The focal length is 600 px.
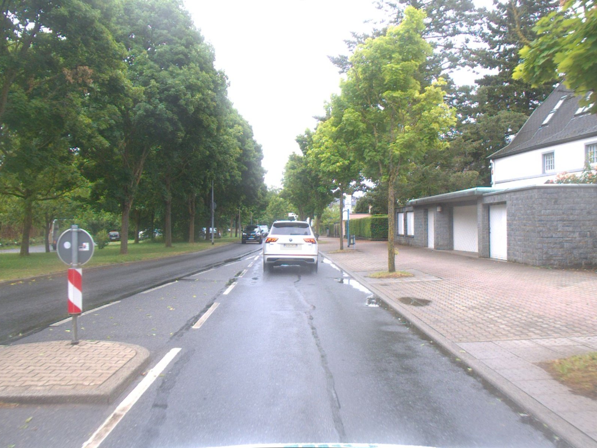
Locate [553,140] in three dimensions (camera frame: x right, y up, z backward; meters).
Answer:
(13.28, 4.15, -31.36)

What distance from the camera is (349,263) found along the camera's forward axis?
23601mm

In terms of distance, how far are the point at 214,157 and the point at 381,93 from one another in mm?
18843

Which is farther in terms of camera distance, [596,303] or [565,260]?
[565,260]

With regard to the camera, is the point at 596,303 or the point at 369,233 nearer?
the point at 596,303

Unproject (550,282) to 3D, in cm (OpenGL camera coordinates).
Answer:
(568, -124, -1355)

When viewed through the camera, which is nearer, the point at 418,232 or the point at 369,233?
the point at 418,232

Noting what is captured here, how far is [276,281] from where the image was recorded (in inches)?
648

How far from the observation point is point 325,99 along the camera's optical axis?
19157 millimetres

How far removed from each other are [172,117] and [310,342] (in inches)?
794

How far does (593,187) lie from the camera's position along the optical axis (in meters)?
18.4

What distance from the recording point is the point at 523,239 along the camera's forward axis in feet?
63.8

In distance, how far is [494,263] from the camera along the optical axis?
64.9 ft

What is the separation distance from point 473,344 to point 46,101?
16.5m

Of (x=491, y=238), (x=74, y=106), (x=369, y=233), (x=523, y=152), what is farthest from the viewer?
(x=369, y=233)

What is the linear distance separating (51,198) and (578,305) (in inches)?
1160

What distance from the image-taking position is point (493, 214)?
917 inches

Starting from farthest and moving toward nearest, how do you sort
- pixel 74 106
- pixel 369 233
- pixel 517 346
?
pixel 369 233, pixel 74 106, pixel 517 346

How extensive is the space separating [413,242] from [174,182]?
1908 centimetres

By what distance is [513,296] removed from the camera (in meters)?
11.9

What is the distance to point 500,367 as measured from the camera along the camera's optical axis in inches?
255

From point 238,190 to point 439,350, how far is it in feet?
176

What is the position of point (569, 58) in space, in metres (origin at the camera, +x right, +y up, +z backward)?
(2.51, 1.46, -5.56)
